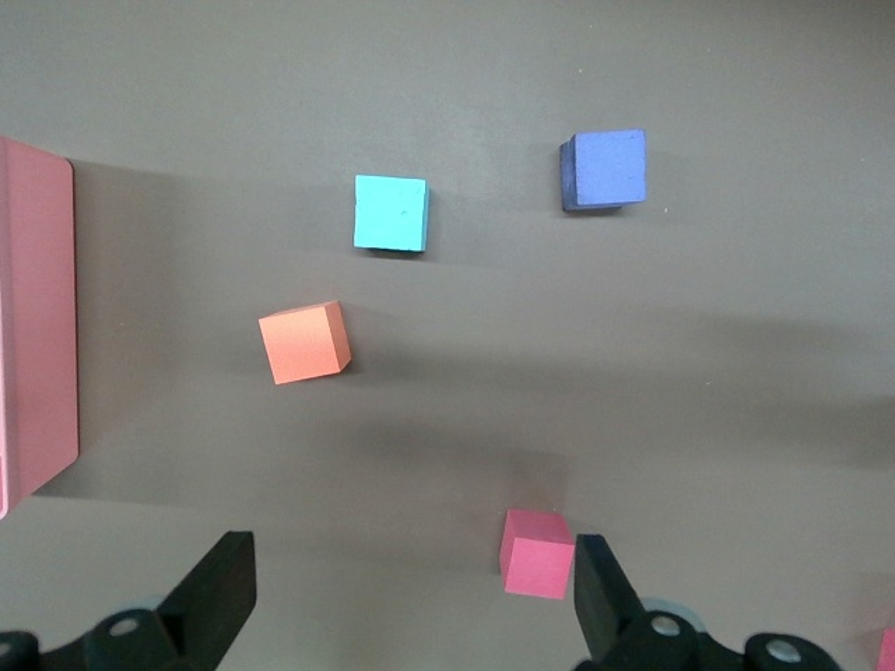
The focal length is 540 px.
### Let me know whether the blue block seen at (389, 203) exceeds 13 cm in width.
nope

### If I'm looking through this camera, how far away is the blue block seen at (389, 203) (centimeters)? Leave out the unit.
45.2

